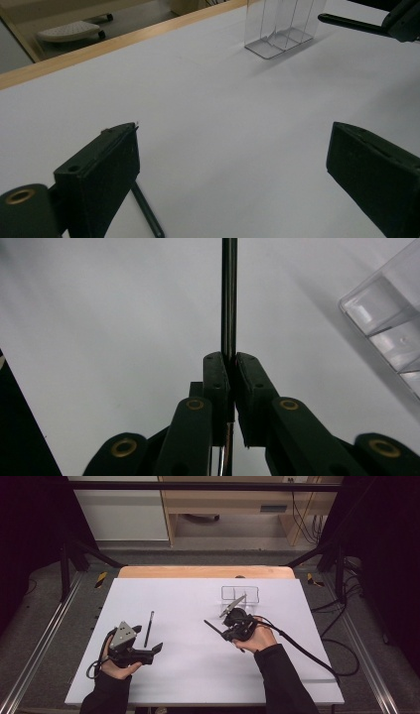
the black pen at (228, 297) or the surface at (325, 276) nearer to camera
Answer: The black pen at (228, 297)
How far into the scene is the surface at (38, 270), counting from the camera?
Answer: 233mm
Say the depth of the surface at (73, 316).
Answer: 221mm
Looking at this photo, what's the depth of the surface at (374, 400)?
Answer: 193mm
